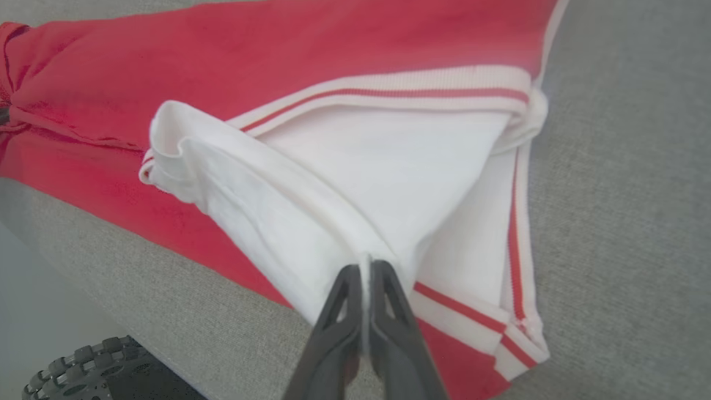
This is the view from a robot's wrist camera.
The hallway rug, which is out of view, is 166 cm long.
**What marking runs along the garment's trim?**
A thin red stripe runs along the white trim.

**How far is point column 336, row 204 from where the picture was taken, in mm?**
123

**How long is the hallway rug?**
166 cm

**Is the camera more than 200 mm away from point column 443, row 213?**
No

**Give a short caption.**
Gripper holding a crumpled garment

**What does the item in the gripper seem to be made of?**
Soft fabric

